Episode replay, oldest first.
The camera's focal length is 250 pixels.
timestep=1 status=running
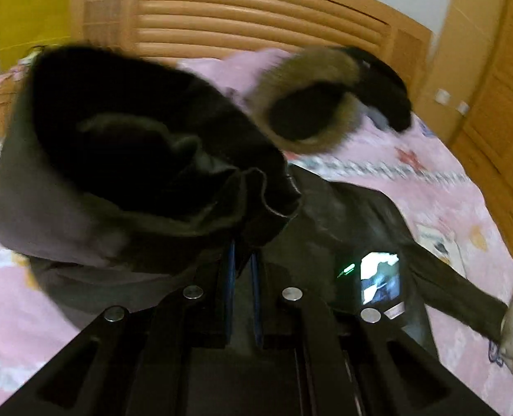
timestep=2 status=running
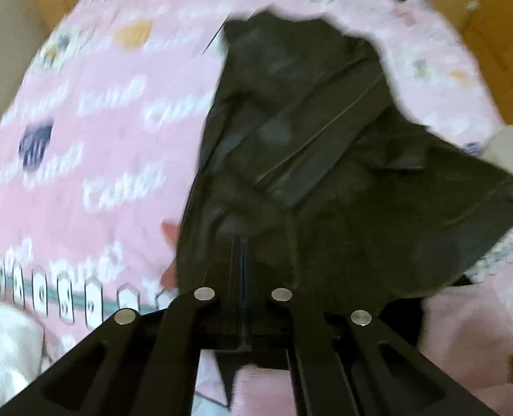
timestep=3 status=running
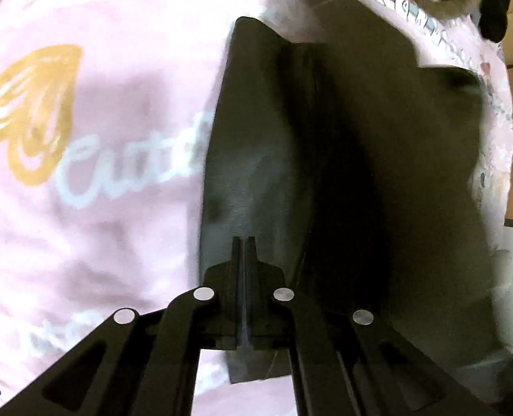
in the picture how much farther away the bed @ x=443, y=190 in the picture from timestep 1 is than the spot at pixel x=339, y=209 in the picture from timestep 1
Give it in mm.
Approximately 195 mm.
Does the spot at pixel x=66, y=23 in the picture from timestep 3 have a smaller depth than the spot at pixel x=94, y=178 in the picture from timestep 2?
Yes.
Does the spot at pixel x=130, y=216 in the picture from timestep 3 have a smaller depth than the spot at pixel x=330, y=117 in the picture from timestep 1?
Yes.
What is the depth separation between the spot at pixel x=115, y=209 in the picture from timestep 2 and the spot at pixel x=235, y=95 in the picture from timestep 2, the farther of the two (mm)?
Approximately 71 mm.
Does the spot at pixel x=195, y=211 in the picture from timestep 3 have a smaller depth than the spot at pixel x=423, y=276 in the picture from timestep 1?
Yes.
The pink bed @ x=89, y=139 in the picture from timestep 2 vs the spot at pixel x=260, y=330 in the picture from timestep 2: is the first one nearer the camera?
No.
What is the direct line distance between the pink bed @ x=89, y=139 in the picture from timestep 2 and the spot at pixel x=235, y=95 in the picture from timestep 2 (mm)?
Approximately 292 mm.
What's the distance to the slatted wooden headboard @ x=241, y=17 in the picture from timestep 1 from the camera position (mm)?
Approximately 806 mm.
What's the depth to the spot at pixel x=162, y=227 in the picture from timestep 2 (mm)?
Approximately 370 mm.
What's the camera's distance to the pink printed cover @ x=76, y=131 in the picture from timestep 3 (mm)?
Approximately 186 mm.
